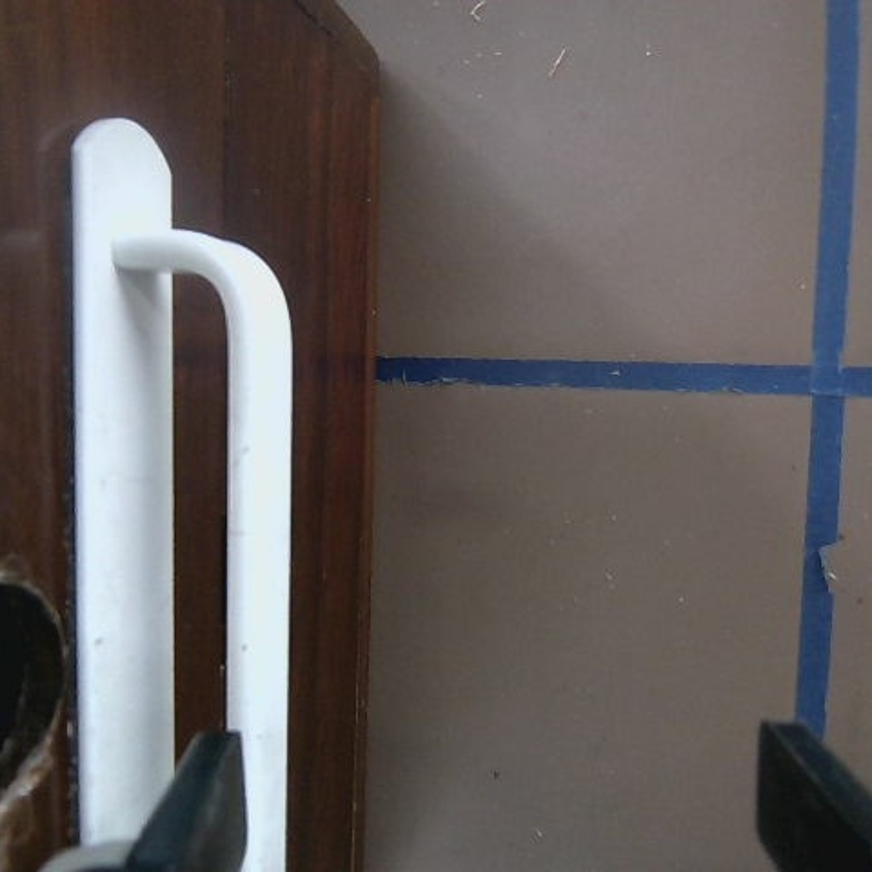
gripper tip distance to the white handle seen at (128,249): 12 cm.
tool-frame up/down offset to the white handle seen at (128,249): Up: 9 cm.
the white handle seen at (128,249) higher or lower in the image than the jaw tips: Higher.
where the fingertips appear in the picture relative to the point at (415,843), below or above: Above.
